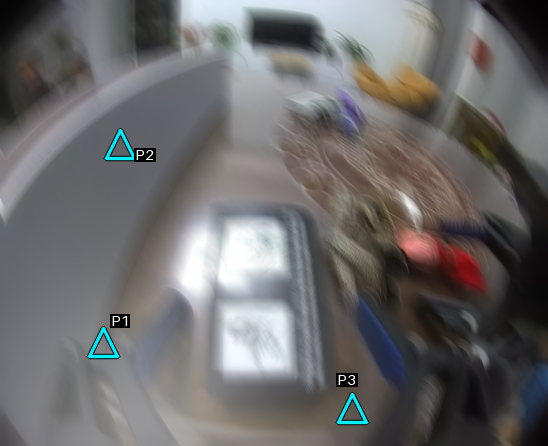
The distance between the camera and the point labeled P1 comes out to 96 mm.
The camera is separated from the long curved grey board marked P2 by 99 mm.
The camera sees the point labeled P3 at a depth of 90 mm.
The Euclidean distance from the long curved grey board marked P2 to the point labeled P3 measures 218 mm.
